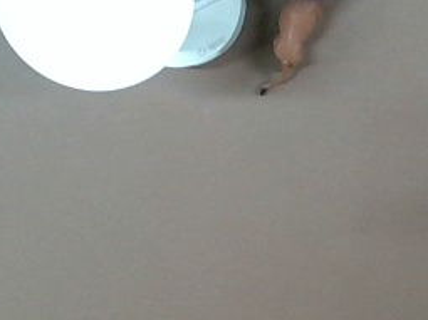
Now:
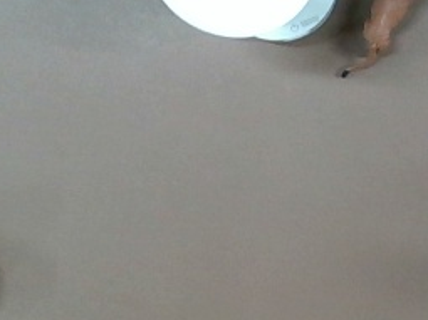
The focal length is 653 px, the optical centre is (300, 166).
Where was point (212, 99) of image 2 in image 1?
[130, 132]
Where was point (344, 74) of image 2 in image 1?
[263, 92]
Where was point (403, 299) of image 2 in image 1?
[353, 312]
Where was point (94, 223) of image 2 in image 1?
[28, 272]
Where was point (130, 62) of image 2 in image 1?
[40, 104]
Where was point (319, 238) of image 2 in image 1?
[260, 261]
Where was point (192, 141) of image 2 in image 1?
[116, 177]
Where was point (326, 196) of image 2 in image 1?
[261, 218]
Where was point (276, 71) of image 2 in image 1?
[192, 95]
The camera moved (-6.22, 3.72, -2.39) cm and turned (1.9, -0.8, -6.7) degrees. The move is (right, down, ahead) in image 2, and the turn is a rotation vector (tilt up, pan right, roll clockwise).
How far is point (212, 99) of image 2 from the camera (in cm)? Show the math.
Same point in image 1: (130, 132)
Lens distortion: small
Corrected for the turn = (130, 132) rotated by (-1.9, 0.8, 6.7) degrees = (144, 135)
Shift in x = 144 - 212 = -68 px
Pixels from centre = 144 - 300 = -156 px
Depth = (focal length × move right - pixels from centre × move ahead) / shift = (653 × (-6.22) - (-156) × (-2.39)) / (-68) = (-4061.66 - 372.84) / (-68) = -4434.5 / (-68) = 65.2 cm
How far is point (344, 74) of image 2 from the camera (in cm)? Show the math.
Same point in image 1: (263, 92)
Lens distortion: small
Corrected for the turn = (263, 92) rotated by (-1.9, 0.8, 6.7) degrees = (280, 111)
Shift in x = 280 - 344 = -64 px
Pixels from centre = 280 - 300 = -20 px
Depth = (focal length × move right - pixels from centre × move ahead) / shift = (653 × (-6.22) - (-20) × (-2.39)) / (-64) = (-4061.66 - 47.8) / (-64) = -4109.46 / (-64) = 64.2 cm
